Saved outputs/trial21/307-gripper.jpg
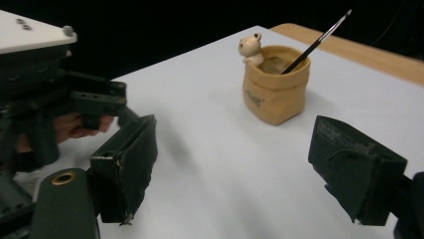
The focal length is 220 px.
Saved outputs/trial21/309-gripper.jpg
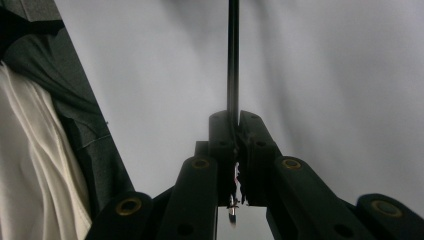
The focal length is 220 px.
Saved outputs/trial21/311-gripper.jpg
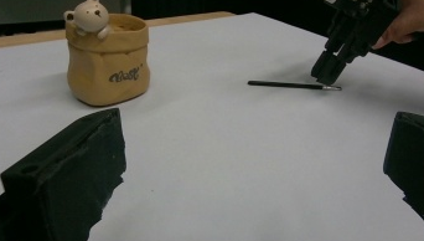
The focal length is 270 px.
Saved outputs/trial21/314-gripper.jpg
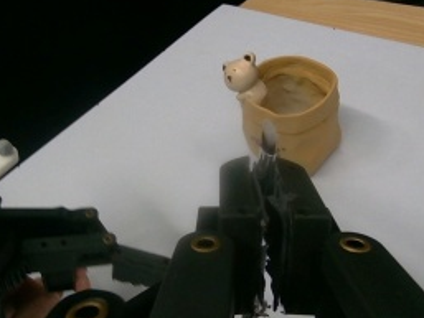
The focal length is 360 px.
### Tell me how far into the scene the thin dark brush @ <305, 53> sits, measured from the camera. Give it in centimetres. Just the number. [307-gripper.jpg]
24.6

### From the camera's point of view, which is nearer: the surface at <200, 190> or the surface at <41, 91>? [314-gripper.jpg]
surface at <200, 190>

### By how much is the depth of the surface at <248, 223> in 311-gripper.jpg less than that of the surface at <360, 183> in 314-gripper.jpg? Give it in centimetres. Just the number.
10.0

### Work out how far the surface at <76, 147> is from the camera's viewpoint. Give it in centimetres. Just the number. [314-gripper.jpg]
43.8

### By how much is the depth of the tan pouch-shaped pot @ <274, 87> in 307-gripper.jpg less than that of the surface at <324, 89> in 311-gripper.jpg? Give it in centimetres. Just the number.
14.9

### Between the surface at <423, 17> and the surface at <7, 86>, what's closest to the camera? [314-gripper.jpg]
surface at <423, 17>

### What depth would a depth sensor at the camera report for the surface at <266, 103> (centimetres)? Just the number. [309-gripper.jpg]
16.6

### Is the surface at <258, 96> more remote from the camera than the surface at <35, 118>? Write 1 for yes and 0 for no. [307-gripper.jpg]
1

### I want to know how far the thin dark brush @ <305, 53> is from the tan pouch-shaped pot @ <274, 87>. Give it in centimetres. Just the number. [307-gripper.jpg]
5.5

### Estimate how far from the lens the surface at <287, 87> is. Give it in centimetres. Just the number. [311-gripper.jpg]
37.7

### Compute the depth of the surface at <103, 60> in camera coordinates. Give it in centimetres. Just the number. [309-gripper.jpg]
20.1

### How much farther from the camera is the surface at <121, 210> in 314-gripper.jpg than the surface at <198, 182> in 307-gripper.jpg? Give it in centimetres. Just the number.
11.1

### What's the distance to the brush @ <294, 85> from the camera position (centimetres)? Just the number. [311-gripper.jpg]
38.1

